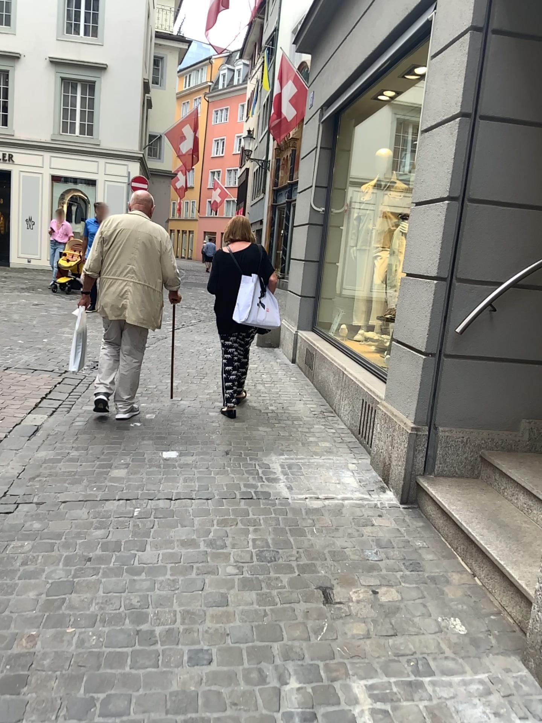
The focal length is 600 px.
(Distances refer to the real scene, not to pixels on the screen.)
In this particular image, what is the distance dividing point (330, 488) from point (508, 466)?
969 mm

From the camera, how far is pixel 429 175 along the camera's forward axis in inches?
129

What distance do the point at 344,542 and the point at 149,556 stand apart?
2.96 ft

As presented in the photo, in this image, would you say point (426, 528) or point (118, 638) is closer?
point (118, 638)

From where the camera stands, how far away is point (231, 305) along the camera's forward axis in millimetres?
4492

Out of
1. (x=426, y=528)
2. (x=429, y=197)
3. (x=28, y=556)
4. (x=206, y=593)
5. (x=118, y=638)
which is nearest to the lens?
(x=118, y=638)

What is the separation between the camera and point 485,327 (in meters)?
3.19

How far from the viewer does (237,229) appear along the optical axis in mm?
4535

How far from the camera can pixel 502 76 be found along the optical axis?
3.00 metres

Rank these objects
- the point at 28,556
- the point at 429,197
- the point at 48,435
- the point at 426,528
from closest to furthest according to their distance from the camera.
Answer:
1. the point at 28,556
2. the point at 426,528
3. the point at 429,197
4. the point at 48,435

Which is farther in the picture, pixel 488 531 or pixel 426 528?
pixel 426 528

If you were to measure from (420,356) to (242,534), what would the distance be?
1356 mm

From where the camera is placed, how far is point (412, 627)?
2240 millimetres

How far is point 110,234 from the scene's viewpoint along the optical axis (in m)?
4.14

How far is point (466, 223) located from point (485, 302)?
42cm

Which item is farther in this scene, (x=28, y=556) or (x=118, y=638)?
(x=28, y=556)

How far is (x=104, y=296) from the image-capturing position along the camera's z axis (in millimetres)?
4250

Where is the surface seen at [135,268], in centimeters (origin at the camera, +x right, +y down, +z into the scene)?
(-95, -60, 423)

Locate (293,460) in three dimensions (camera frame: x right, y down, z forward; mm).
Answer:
(151, 680, 3830)

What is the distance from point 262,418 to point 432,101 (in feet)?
8.30

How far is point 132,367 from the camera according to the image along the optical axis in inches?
177

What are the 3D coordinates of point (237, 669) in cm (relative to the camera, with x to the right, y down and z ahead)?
(-11, 103, 197)

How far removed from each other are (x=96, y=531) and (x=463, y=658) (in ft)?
5.40
